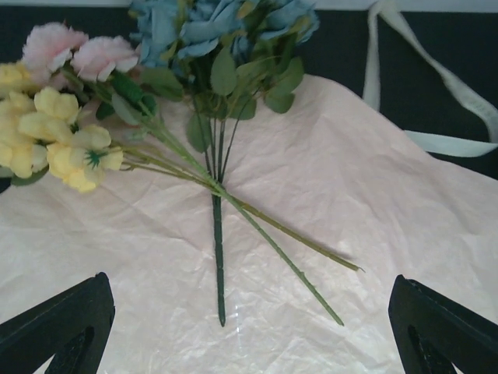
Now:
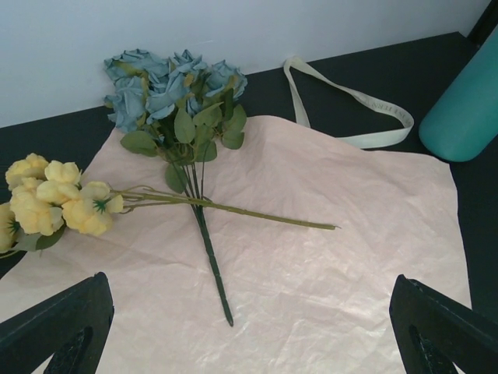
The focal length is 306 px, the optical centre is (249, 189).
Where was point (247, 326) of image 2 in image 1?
[242, 329]
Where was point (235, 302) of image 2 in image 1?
[234, 300]
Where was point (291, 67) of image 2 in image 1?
[379, 14]
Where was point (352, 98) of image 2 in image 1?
[440, 80]
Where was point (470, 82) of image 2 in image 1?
out of view
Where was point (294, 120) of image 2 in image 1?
[361, 92]
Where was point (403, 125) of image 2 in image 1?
[489, 137]
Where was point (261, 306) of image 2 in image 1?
[262, 312]
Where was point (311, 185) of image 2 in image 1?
[358, 186]
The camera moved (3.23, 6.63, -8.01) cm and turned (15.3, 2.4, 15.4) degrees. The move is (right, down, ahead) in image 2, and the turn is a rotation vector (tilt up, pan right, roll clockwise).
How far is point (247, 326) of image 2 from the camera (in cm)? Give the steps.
In image 1: (242, 329)
Lens distortion: small
Without the rotation = (242, 329) rotated by (-15.3, -2.4, -15.4) degrees = (283, 441)
Disparity in y = 441 - 326 = 115 px
Pixels from centre = 441 - 189 = 252 px
Depth = (focal length * move down - pixels from centre * move ahead) / disparity = (306 * 6.63 - 252 * (-8.01)) / 115 = (2028.78 - (-2018.52)) / 115 = 4047.3 / 115 = 35.2 cm
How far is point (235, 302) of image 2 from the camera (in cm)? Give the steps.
In image 1: (234, 300)
Lens distortion: small
Without the rotation = (234, 300) rotated by (-15.3, -2.4, -15.4) degrees = (265, 406)
Disparity in y = 406 - 302 = 104 px
Pixels from centre = 406 - 189 = 217 px
Depth = (focal length * move down - pixels from centre * move ahead) / disparity = (306 * 6.63 - 217 * (-8.01)) / 104 = (2028.78 - (-1738.17)) / 104 = 3766.95 / 104 = 36.2 cm
